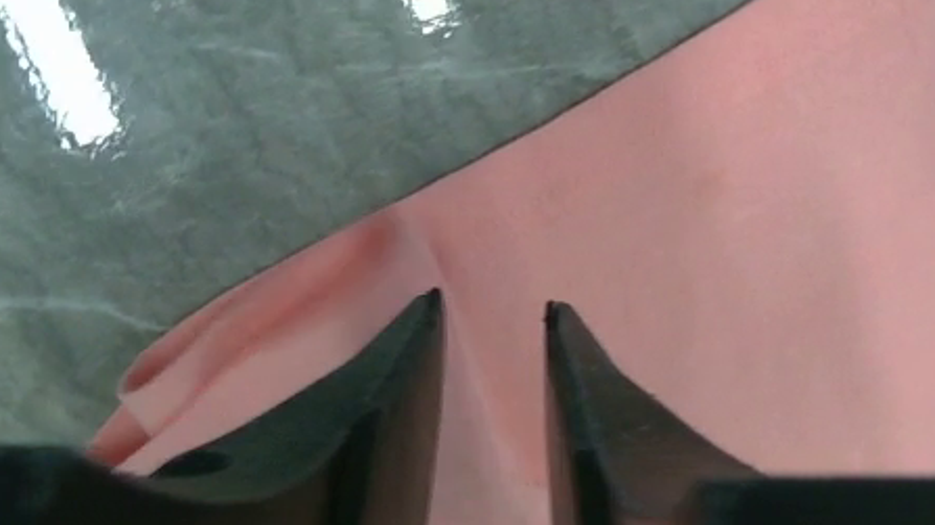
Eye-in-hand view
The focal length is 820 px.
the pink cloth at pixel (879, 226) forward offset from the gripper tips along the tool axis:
80 millimeters
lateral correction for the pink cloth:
right
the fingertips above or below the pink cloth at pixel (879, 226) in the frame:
below
